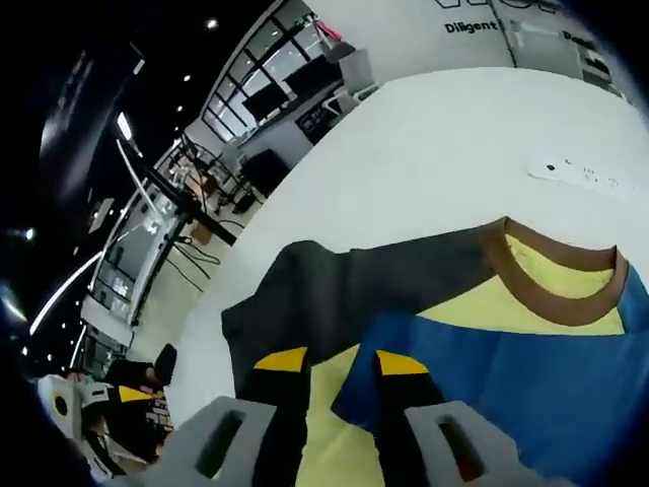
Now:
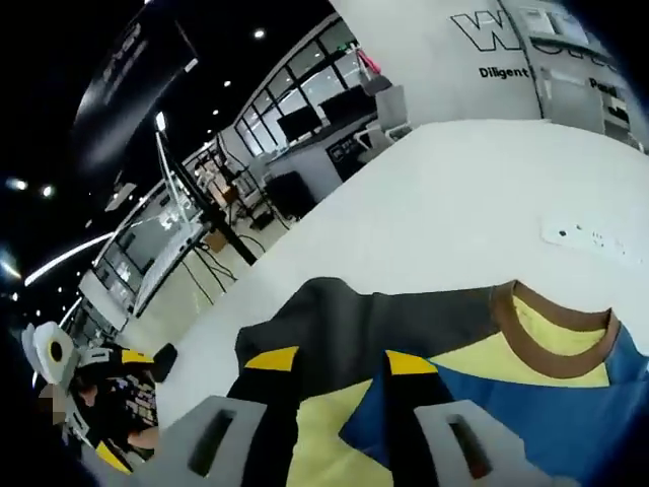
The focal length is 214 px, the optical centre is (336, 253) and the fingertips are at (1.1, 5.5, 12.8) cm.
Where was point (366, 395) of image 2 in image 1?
[355, 361]
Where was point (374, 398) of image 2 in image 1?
[364, 365]
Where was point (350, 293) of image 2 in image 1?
[326, 254]
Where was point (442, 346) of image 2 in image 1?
[434, 297]
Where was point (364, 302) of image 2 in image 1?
[341, 261]
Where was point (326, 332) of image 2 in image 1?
[305, 298]
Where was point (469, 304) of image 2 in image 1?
[457, 248]
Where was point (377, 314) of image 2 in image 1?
[356, 272]
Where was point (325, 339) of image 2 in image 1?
[305, 306]
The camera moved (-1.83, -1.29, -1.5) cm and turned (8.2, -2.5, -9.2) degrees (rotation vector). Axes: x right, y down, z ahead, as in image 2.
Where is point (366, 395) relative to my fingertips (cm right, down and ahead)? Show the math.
In image 1: (355, 361)
Lens distortion: too large to triangulate
Depth ≈ 14.7 cm
Right of the camera ≈ 2.4 cm
Down from the camera ≈ 11.6 cm
From the fingertips = (right, down, depth) - fingertips = (2.4, 11.6, 14.7) - (1.1, 5.5, 12.8) = (1.3, 6.1, 1.9) cm
Would the fingertips close on that exact spot? no
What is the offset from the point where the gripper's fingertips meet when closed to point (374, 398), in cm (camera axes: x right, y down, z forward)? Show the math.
In image 1: (364, 365)
Lens distortion: too large to triangulate
Depth ≈ 14.1 cm
Right of the camera ≈ 3.0 cm
Down from the camera ≈ 11.6 cm
From the fingertips = (right, down, depth) - fingertips = (3.0, 11.6, 14.1) - (1.1, 5.5, 12.8) = (1.9, 6.1, 1.3) cm
Would the fingertips close on that exact spot? no
